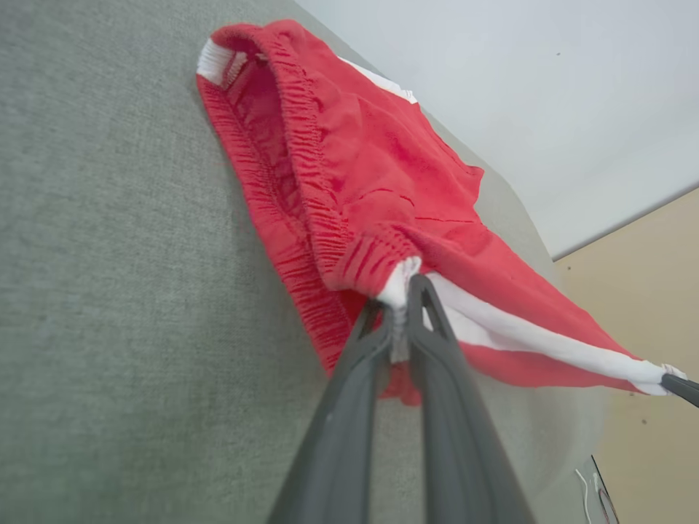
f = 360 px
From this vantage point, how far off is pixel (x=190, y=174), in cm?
Estimated at 16.3 cm.
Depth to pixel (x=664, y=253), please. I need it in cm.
Close to 98.7 cm.
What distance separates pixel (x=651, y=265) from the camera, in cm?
It's about 100.9 cm away.
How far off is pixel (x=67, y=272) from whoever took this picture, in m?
About 0.119 m from the camera.
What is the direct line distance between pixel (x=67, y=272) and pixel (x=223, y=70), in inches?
Roughly 4.9 in in a straight line.
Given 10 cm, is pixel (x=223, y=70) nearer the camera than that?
no
